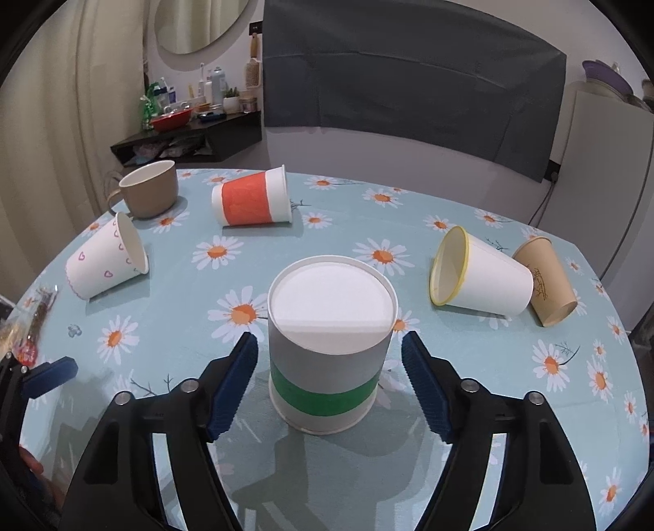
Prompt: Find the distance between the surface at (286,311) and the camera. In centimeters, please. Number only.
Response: 9.5

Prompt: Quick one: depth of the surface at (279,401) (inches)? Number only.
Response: 5.3

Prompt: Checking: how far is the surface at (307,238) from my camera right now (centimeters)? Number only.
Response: 28.8

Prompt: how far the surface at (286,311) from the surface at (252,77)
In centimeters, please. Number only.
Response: 105.0

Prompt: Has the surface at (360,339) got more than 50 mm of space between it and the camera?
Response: Yes.

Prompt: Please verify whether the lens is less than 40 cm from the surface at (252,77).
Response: No.

